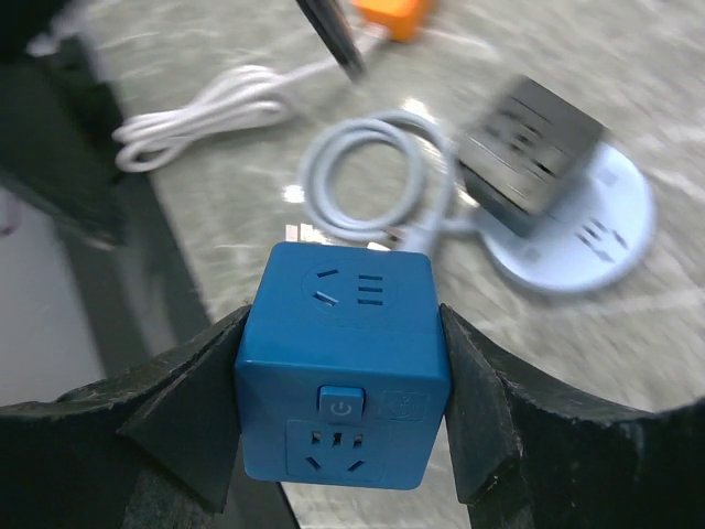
Of the spot at pixel column 404, row 388 and the spot at pixel column 485, row 130, nearest the camera position is the spot at pixel column 404, row 388.
Between the spot at pixel column 185, row 27 and the spot at pixel column 236, row 257, the more distant from the lens is the spot at pixel column 185, row 27.
The depth of the spot at pixel column 314, row 428 is 13 cm.
As for the spot at pixel column 473, row 430 and the spot at pixel column 52, row 117, the farther away is the spot at pixel column 52, row 117.
The vector from the spot at pixel column 52, row 117 to the spot at pixel column 314, row 428 has a length of 13 cm.
distance from the spot at pixel column 473, row 430 to the spot at pixel column 485, row 130 is roughly 18 cm
